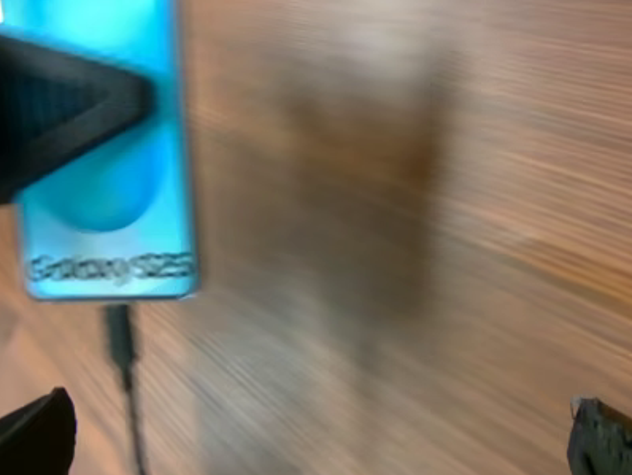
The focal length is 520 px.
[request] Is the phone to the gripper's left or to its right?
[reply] left
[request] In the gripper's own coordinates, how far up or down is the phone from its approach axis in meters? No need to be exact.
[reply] up by 0.07
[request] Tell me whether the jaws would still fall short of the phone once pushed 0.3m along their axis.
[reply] No.
